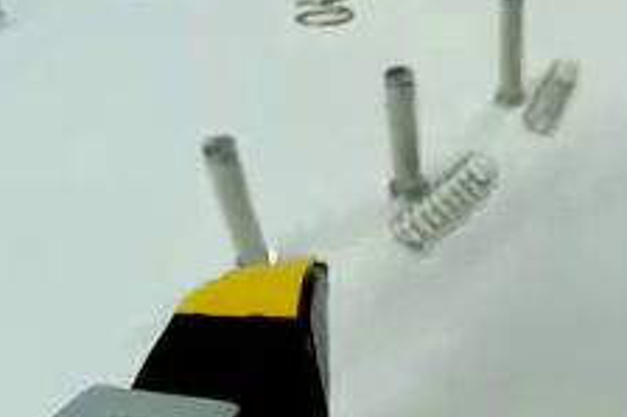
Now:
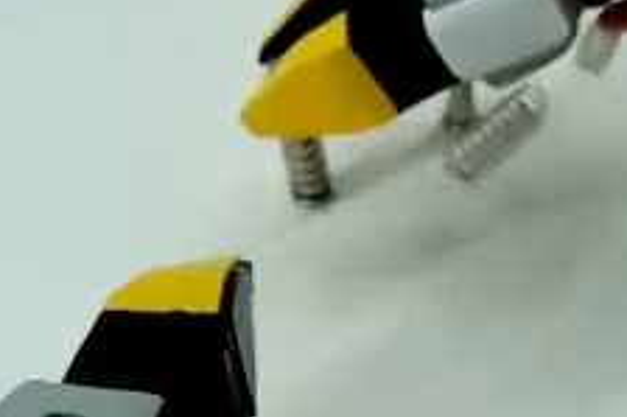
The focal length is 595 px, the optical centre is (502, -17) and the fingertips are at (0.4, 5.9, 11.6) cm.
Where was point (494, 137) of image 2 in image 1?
[443, 207]
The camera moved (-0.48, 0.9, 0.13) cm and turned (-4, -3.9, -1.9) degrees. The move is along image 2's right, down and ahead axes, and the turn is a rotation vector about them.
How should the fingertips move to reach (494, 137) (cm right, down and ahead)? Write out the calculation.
Match in image 1: (443, 207)
Lens distortion: too large to triangulate
Depth ≈ 22.9 cm
Right of the camera ≈ -0.3 cm
Down from the camera ≈ 6.1 cm
From the fingertips = (right, down, depth) - fingertips = (-0.3, 6.1, 22.9) - (0.4, 5.9, 11.6) = (-0.7, 0.2, 11.3) cm
If I closed now, would that point be between the fingertips? no
